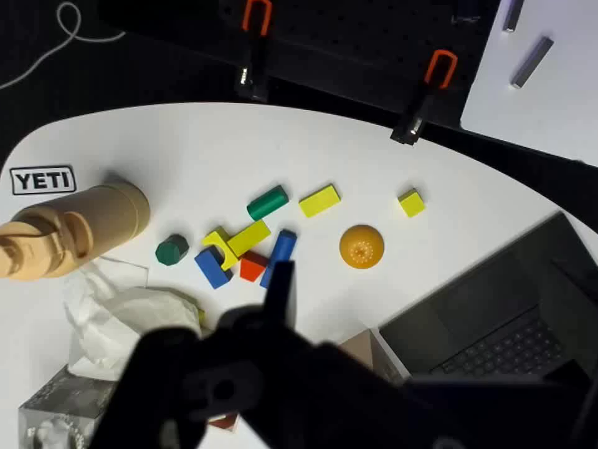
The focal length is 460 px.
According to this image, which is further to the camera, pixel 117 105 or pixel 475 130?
pixel 117 105

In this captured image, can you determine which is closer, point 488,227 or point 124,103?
point 488,227

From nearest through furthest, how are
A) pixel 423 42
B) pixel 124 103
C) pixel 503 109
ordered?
pixel 503 109 → pixel 423 42 → pixel 124 103

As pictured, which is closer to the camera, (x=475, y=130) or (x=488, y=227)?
(x=475, y=130)

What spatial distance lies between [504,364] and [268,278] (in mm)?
414

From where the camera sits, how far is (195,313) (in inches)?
29.89

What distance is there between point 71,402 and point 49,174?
35.3cm

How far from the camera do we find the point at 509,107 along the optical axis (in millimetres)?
528

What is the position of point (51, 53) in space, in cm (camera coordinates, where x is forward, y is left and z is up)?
(150.3, 77.6, 53.9)

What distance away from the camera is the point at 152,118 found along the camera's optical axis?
72.2 centimetres

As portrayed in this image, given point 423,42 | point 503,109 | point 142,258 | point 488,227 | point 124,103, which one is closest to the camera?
point 503,109

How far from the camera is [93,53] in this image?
1483 mm

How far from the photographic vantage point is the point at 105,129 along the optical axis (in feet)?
2.40

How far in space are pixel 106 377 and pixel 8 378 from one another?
23.2 centimetres

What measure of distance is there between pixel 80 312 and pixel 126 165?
243 millimetres

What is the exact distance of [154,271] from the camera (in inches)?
30.49

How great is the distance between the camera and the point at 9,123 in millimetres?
1584

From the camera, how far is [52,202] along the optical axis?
58.6 centimetres

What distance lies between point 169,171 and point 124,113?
0.11 metres

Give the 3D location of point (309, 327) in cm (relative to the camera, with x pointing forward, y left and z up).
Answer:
(77.0, -1.9, -17.4)

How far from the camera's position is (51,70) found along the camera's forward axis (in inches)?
59.74

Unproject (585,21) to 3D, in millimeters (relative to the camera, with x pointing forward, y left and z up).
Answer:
(494, -323, 229)

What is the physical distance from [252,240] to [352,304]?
195 millimetres
